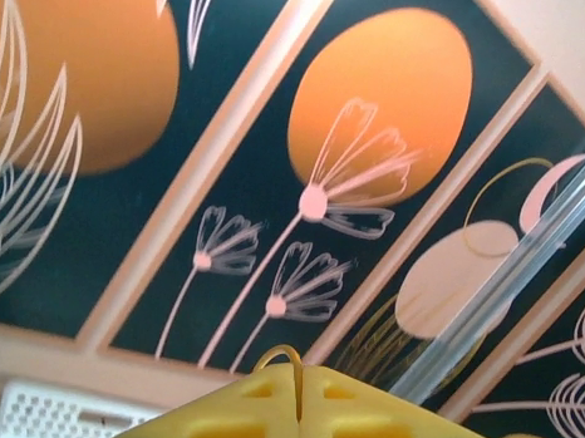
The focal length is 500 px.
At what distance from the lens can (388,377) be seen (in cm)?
93.5

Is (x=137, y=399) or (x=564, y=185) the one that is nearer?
(x=137, y=399)

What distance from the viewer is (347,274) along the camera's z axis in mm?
744

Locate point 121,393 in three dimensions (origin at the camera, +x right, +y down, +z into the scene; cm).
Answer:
(-23.9, 24.3, 69.0)

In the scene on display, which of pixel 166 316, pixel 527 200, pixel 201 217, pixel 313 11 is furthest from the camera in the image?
pixel 527 200

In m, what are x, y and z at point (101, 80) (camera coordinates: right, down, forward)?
(-0.183, -0.132, 0.470)

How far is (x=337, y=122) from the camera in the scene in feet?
1.959

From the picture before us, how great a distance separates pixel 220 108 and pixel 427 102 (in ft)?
0.894

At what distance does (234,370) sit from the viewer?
0.757 metres

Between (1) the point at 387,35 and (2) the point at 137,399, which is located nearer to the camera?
(1) the point at 387,35

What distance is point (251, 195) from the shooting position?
60.5 centimetres

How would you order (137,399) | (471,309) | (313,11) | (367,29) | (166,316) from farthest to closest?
(471,309)
(137,399)
(166,316)
(367,29)
(313,11)

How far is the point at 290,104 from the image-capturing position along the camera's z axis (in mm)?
562

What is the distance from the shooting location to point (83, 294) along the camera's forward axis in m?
0.586

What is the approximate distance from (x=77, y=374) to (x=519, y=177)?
703 millimetres

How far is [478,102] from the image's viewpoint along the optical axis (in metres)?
0.666

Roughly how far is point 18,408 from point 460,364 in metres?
0.718

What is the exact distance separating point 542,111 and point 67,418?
760 millimetres

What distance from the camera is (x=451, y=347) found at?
3.020 feet

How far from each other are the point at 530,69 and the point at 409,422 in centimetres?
71.4

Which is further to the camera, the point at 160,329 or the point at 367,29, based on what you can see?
the point at 160,329

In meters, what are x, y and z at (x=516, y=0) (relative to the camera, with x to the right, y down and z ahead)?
(0.276, -0.269, 0.605)

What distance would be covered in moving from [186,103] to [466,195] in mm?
451
